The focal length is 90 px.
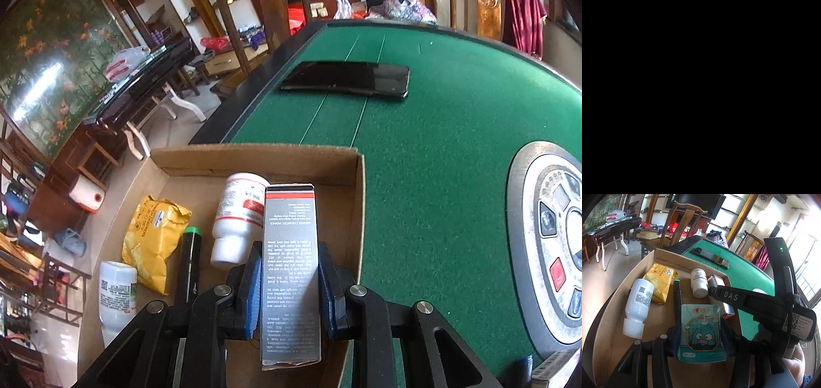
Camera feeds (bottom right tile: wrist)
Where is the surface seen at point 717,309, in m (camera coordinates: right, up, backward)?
(0.021, -0.018, -0.111)

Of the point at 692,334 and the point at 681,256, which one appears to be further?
the point at 681,256

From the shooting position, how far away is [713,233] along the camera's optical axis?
150.8 centimetres

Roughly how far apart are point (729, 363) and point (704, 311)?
0.107 metres

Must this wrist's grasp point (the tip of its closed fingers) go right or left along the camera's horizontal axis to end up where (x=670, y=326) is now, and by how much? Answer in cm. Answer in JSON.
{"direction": "left", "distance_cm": 4.5}

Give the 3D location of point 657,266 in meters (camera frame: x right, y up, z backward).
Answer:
(-0.080, 0.053, -0.153)

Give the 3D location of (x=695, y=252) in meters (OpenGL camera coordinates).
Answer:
(-0.020, 0.163, -0.326)

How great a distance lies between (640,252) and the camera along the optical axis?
1.367 metres

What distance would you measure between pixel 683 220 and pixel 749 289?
0.750 metres

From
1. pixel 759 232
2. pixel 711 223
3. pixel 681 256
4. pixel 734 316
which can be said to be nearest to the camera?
pixel 734 316

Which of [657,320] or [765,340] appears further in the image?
[657,320]

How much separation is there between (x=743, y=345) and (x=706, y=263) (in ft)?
0.960

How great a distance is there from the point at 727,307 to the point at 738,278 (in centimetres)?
22.0

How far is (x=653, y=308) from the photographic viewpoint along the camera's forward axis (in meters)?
0.132

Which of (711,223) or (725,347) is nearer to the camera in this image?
(725,347)

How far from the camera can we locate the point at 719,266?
0.330 m

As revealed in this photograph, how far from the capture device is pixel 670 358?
99 mm

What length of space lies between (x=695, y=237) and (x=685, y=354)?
587 millimetres

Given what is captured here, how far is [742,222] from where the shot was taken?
4.399 ft

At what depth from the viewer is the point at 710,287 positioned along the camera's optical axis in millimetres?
179

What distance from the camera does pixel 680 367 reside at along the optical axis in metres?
0.097

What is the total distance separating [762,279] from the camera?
465mm

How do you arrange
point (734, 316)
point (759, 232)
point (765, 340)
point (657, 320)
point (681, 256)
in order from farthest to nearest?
1. point (759, 232)
2. point (681, 256)
3. point (734, 316)
4. point (657, 320)
5. point (765, 340)

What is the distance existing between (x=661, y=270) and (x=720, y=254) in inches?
14.15

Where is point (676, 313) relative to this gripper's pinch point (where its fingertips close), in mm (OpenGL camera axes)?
(-37, 6, -7)

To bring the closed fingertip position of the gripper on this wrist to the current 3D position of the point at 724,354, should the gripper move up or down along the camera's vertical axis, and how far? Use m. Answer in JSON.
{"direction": "down", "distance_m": 0.032}

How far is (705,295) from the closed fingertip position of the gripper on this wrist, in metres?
0.058
